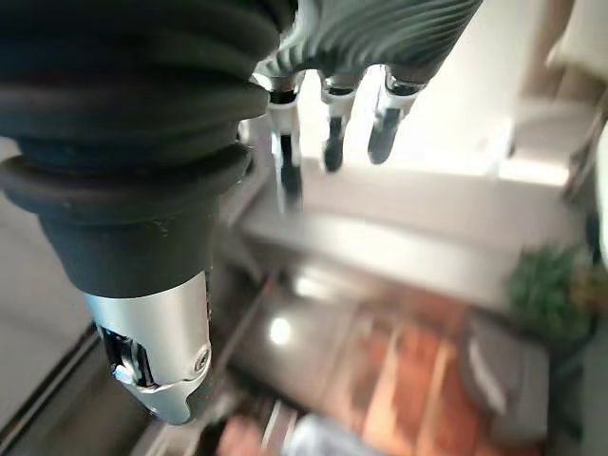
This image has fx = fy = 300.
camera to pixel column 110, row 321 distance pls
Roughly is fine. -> 7 cm
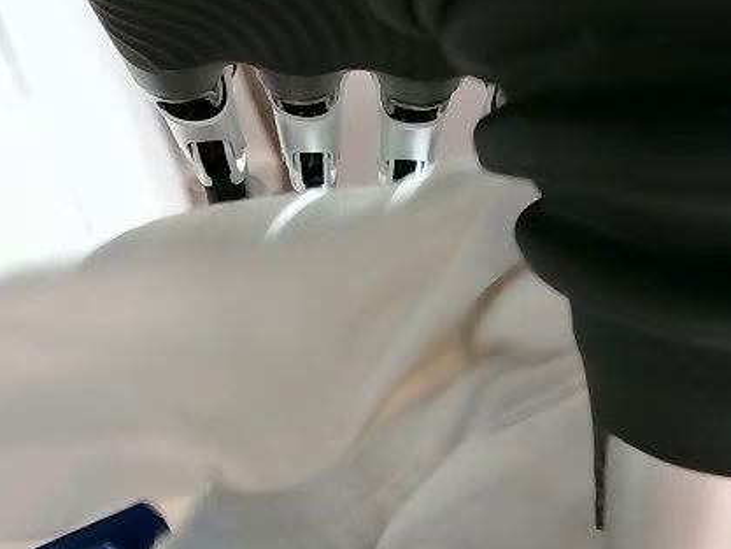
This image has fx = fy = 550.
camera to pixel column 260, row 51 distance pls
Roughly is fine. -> 9 cm
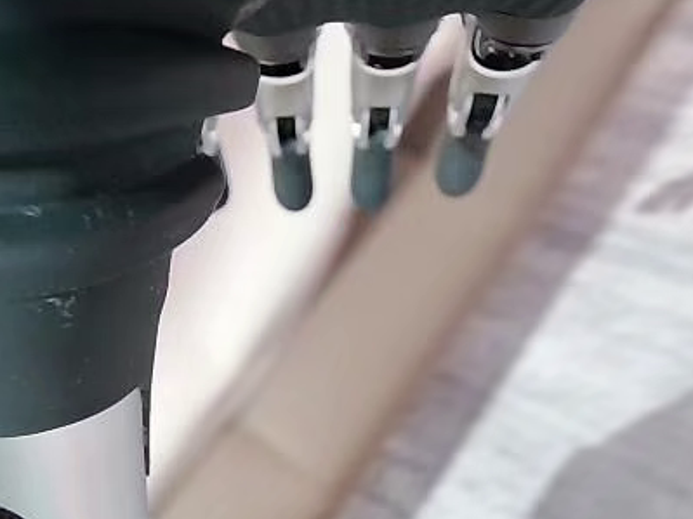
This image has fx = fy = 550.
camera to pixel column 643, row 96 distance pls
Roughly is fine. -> 72 cm
